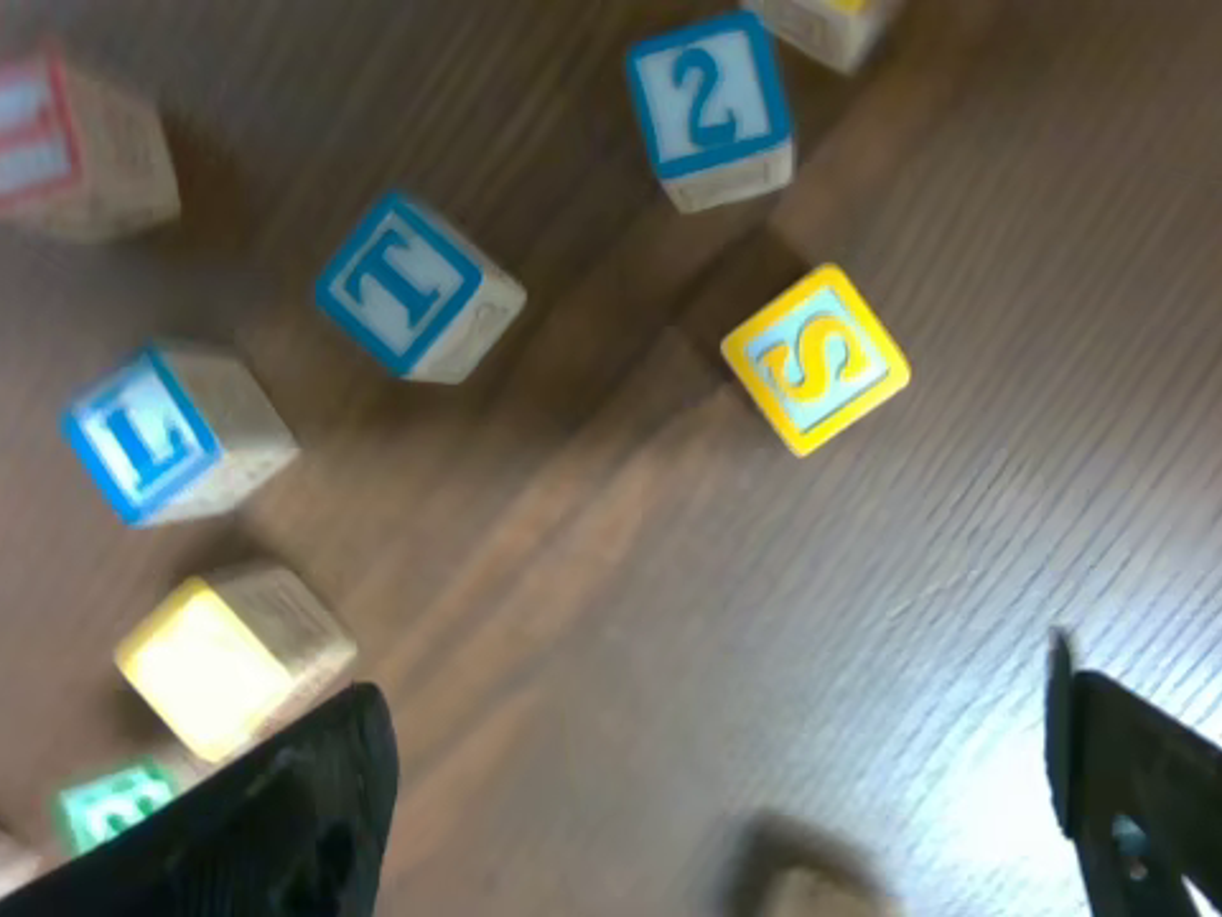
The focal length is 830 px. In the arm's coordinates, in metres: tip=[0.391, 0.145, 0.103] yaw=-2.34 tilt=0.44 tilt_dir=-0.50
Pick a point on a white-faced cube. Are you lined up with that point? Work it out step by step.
White-faced cube: at (421, 296)
Spot straight below the gripper: (772, 593)
Offset right in the image ≈ -0.075 m
Offset up in the image ≈ 0.068 m
Image right, in the arm's axes = (cos(yaw), sin(yaw)) = (cos(-2.34), sin(-2.34)) = (-0.696, -0.718)
Image up, in the arm's axes = (-sin(yaw), cos(yaw)) = (0.718, -0.696)
Move = offset right × image right + offset up × image up = -0.075 × (-0.696, -0.718) + 0.068 × (0.718, -0.696) = (0.101, 0.007) m
Target = tip + move = (0.391, 0.145) + (0.101, 0.007) = (0.492, 0.152) m
Length of the move = √(0.101² + 0.007²) = 0.101 m
Lined up (within 0.02 m)? 0.101 ≥ 0.02, so no
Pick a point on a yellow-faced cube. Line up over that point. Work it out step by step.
Yellow-faced cube: at (815, 357)
Spot straight below the gripper: (772, 593)
Offset right in the image ≈ 0.011 m
Offset up in the image ≈ 0.055 m
Image right, in the arm's axes = (cos(yaw), sin(yaw)) = (cos(-2.34), sin(-2.34)) = (-0.696, -0.718)
Image up, in the arm's axes = (-sin(yaw), cos(yaw)) = (0.718, -0.696)
Move = offset right × image right + offset up × image up = 0.011 × (-0.696, -0.718) + 0.055 × (0.718, -0.696) = (0.032, -0.046) m
Target = tip + move = (0.391, 0.145) + (0.032, -0.046) = (0.423, 0.099) m
Length of the move = √(0.032² + (-0.046)²) = 0.056 m
Lined up before the move (within 0.02 m)? 0.056 ≥ 0.02, so no
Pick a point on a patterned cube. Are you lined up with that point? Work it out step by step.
Patterned cube: at (57, 138)
Spot straight below the gripper: (772, 593)
Offset right in the image ≈ -0.160 m
Offset up in the image ≈ 0.105 m
Image right, in the arm's axes = (cos(yaw), sin(yaw)) = (cos(-2.34), sin(-2.34)) = (-0.696, -0.718)
Image up, in the arm's axes = (-sin(yaw), cos(yaw)) = (0.718, -0.696)
Move = offset right × image right + offset up × image up = -0.160 × (-0.696, -0.718) + 0.105 × (0.718, -0.696) = (0.187, 0.042) m
Target = tip + move = (0.391, 0.145) + (0.187, 0.042) = (0.578, 0.187) m
Length of the move = √(0.187² + 0.042²) = 0.192 m
Lined up (within 0.02 m)? 0.192 ≥ 0.02, so no
